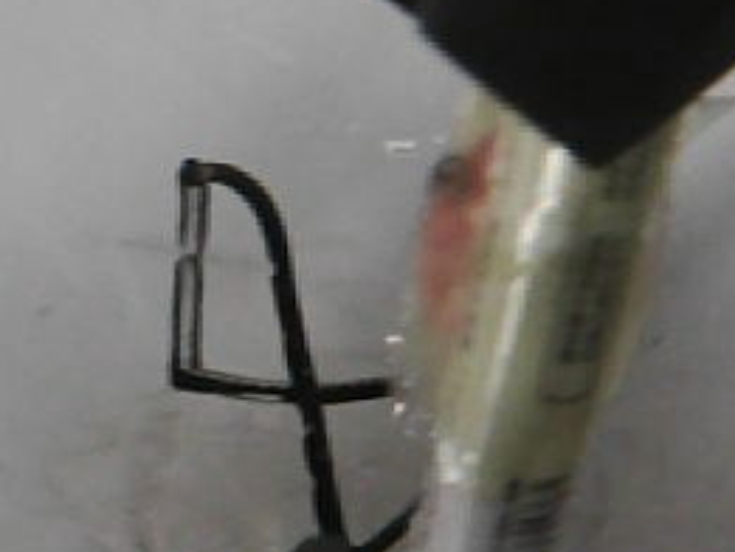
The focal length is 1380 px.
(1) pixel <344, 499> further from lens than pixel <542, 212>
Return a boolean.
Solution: true
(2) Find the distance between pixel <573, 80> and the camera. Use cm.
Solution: Somewhere near 11.6 cm.
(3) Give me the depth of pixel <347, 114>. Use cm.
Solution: About 22.6 cm from the camera.
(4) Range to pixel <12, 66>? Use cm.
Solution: The camera is 20.4 cm from pixel <12, 66>.
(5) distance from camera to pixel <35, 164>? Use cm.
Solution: The depth is 20.0 cm.
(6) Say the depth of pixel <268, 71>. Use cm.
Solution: Maybe 22.2 cm.
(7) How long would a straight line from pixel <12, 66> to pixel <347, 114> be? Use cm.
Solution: Around 5.2 cm.
